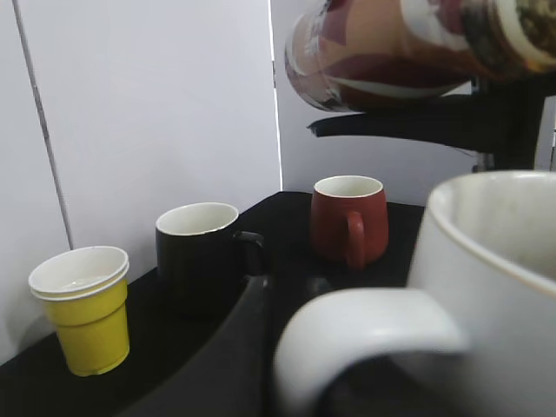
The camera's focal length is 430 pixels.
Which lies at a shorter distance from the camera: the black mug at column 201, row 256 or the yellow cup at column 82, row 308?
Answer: The yellow cup
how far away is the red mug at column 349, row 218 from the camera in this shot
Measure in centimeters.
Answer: 47.2 centimeters
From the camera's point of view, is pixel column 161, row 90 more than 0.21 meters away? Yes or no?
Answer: Yes
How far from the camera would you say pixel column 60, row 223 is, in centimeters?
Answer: 40.4 centimeters
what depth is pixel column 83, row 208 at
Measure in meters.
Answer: 0.426 meters
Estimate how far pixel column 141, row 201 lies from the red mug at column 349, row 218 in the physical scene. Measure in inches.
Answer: 9.3 inches
